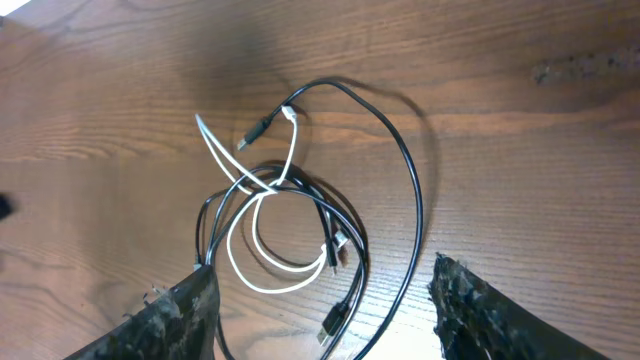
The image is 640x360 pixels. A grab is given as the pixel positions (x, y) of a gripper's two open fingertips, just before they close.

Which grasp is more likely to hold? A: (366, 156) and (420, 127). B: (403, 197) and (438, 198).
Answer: B

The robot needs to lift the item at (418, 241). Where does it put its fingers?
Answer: [[403, 200], [438, 196]]

